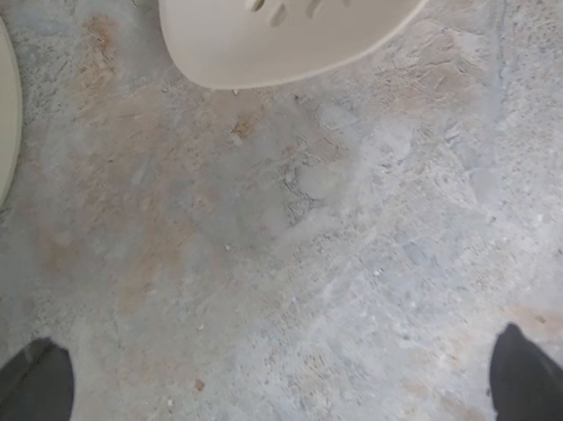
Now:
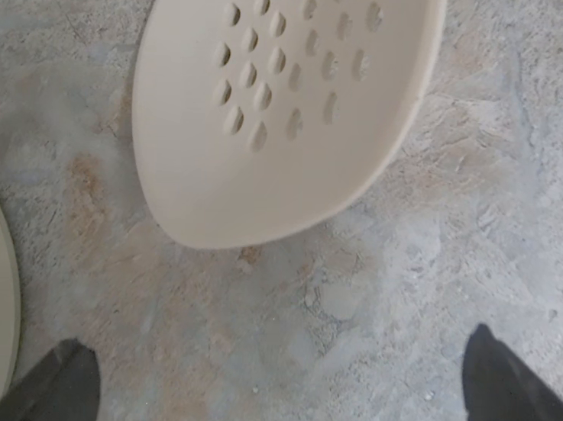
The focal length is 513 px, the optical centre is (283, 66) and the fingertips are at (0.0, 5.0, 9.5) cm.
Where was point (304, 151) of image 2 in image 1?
[320, 28]
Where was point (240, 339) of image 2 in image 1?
[221, 201]
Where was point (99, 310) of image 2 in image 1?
[95, 157]
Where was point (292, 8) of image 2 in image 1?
out of view
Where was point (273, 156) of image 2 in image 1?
[289, 31]
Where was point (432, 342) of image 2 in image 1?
[388, 228]
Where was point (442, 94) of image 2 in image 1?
[435, 21]
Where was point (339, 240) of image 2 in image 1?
[324, 130]
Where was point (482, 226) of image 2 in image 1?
[448, 138]
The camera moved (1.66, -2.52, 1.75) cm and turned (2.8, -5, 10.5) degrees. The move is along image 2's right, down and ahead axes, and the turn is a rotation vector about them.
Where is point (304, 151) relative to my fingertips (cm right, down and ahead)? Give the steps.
Same point in image 1: (320, 28)
Lens distortion: small, but non-square pixels can throw off triangulation
Depth ≈ 13.6 cm
Right of the camera ≈ 0.6 cm
Down from the camera ≈ 2.1 cm
Offset = (right, down, depth) - fingertips = (0.6, 2.1, 13.6) - (0.0, 5.0, 9.5) = (0.6, -2.9, 4.1) cm
Would the fingertips close on that exact spot? no
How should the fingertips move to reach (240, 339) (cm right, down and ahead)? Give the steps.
Same point in image 1: (221, 201)
Lens distortion: small, but non-square pixels can throw off triangulation
Depth ≈ 16.1 cm
Right of the camera ≈ -1.3 cm
Down from the camera ≈ 8.0 cm
Offset = (right, down, depth) - fingertips = (-1.3, 8.0, 16.1) - (0.0, 5.0, 9.5) = (-1.3, 3.0, 6.6) cm
Would the fingertips close on that exact spot? no
